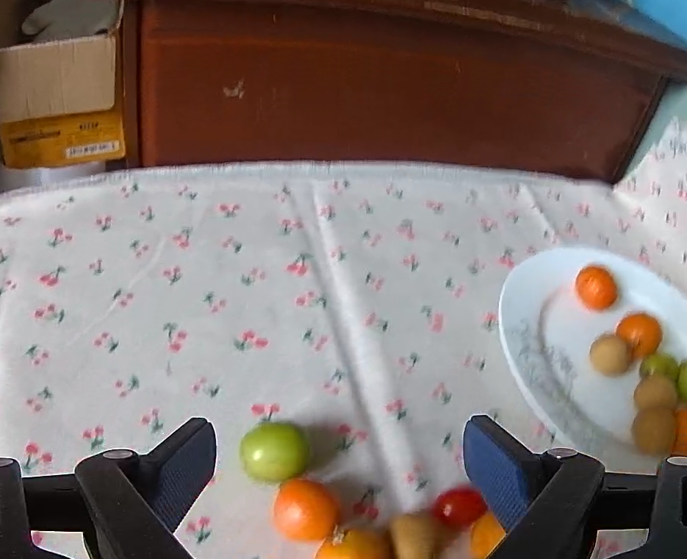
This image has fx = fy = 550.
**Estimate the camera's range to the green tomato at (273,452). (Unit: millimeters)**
225mm.

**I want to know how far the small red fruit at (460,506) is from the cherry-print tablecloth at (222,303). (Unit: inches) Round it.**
7in.

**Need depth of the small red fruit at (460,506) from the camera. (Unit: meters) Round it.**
0.23m.

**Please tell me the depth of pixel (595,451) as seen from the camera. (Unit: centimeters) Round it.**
26cm.

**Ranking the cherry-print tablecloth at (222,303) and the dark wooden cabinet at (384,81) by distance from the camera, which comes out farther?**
The dark wooden cabinet.

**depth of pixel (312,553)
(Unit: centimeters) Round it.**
22cm.

